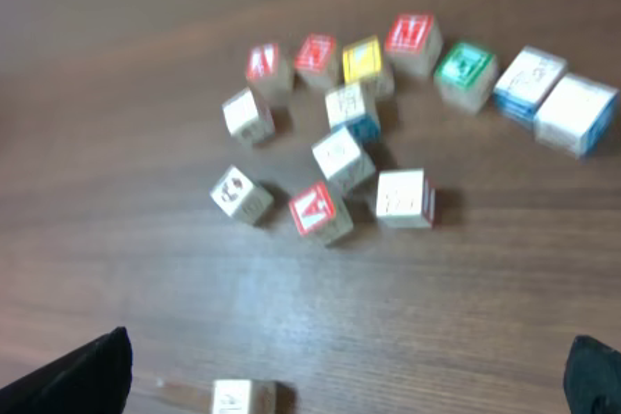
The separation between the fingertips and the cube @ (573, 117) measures 22 centimeters.
